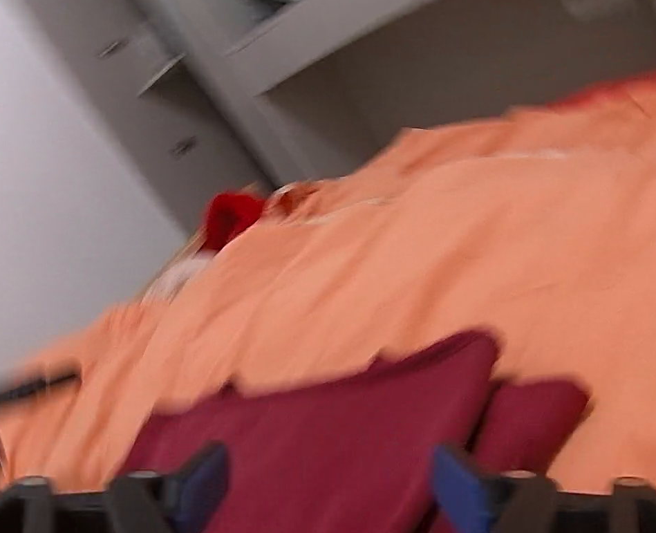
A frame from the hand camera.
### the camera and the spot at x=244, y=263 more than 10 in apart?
Yes.

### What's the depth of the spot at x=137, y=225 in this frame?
1.972 m.

